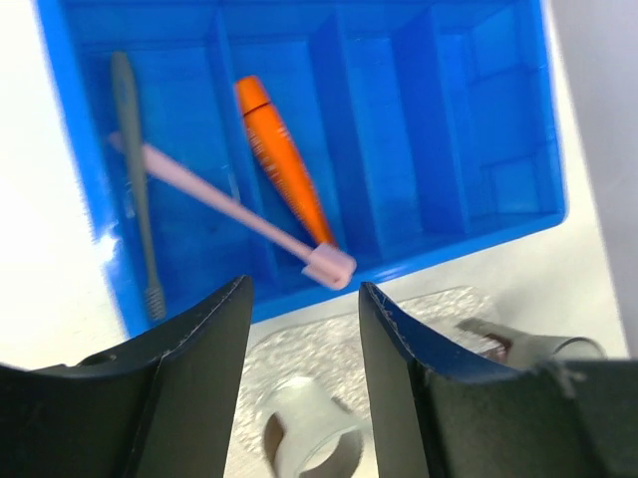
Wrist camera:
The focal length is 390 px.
How much depth separates the spot at (61, 121) from the blue bin at (399, 119), in cm? Answer in JSON.
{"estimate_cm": 9.5}
How far back from the lens is the spot at (174, 109), in cm? Answer in JSON.
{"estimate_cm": 28.1}
Who is nearer to the camera, the spot at (277, 280) or the spot at (565, 190)? Answer in JSON.
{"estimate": "spot at (277, 280)"}
